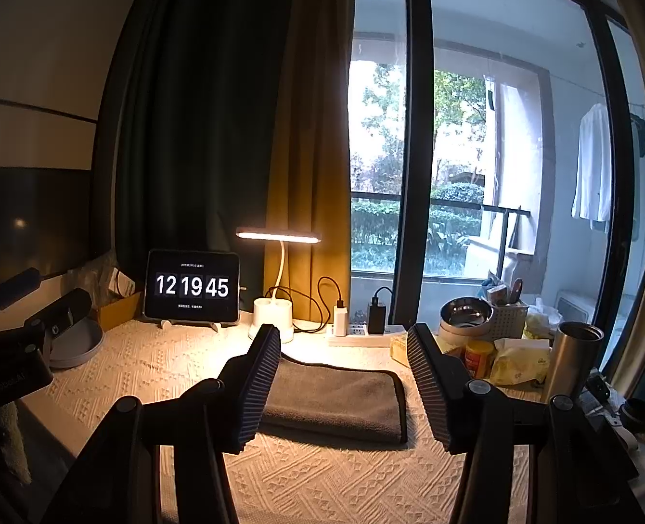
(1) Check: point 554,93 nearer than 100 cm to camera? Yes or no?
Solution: no
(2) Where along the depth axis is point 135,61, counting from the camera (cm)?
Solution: It's about 56.9 cm away.
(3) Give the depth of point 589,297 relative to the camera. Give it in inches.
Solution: Close to 65.6 in.
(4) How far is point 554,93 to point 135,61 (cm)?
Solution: Estimated: 273.6 cm.
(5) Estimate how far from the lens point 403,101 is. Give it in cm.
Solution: Maybe 76.0 cm.
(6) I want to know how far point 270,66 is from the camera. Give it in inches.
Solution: It's 25.1 in away.
